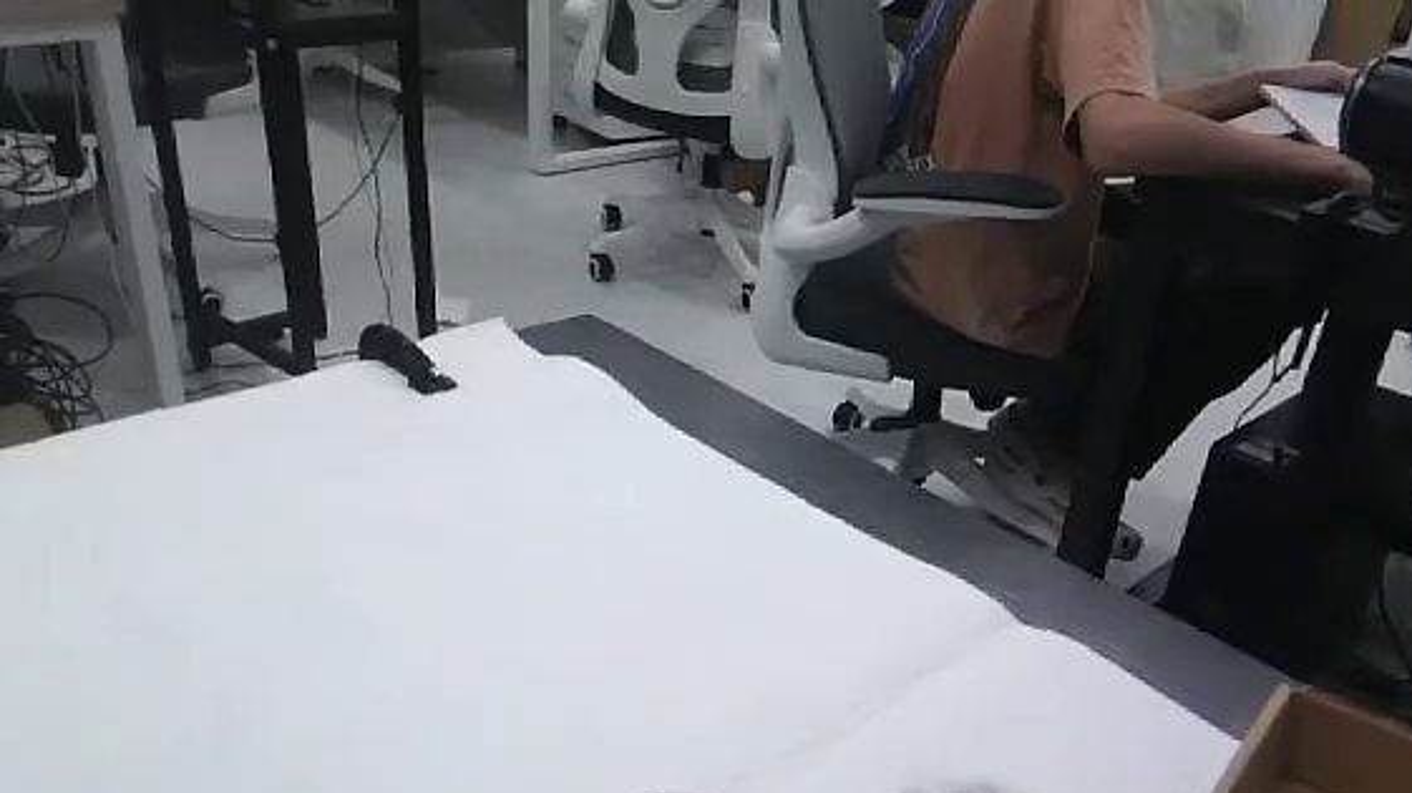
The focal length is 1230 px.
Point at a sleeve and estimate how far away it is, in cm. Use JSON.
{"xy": [1098, 39], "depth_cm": 131.8}
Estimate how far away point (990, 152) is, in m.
1.51
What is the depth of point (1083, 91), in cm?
132.8
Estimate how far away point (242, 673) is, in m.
0.49
